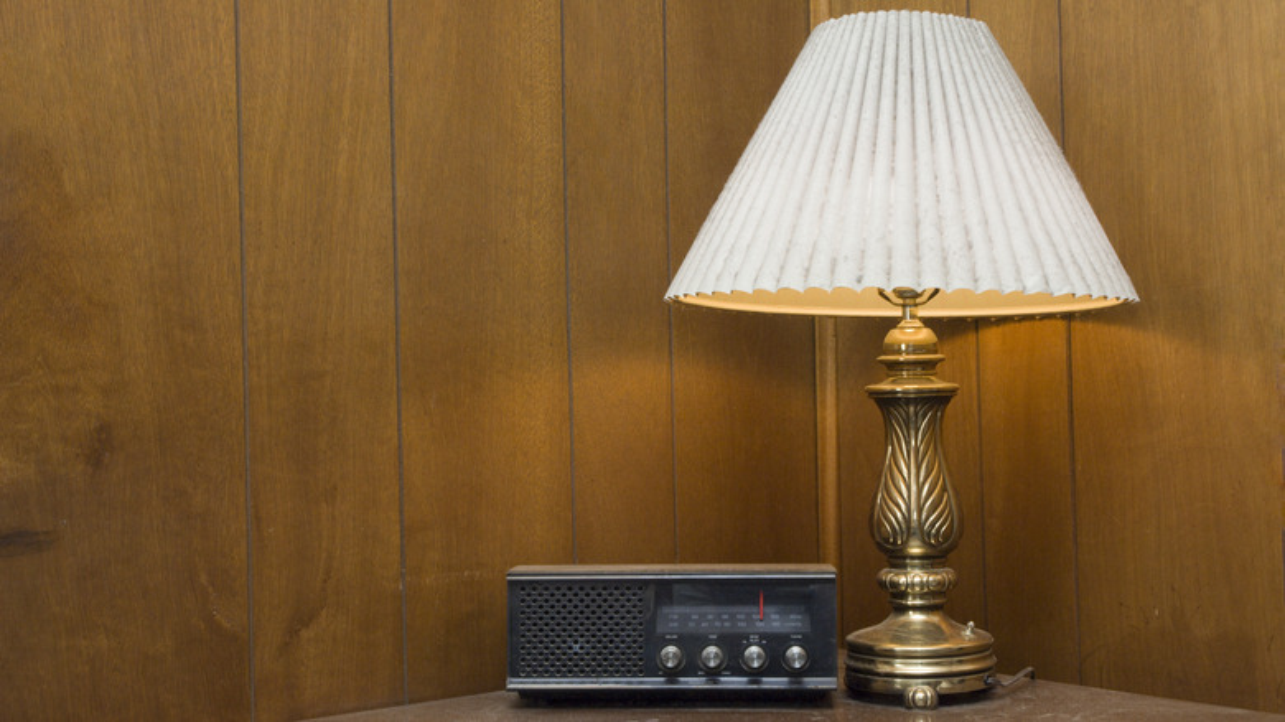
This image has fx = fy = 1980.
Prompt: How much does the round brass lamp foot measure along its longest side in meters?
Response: ~0.13 meters

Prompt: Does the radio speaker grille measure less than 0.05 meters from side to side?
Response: nope

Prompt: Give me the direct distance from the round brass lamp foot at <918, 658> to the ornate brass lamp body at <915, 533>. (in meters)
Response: ~0.11 meters

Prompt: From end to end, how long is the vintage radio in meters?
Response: ~0.28 meters

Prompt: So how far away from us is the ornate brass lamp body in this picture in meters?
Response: ~1.74 meters

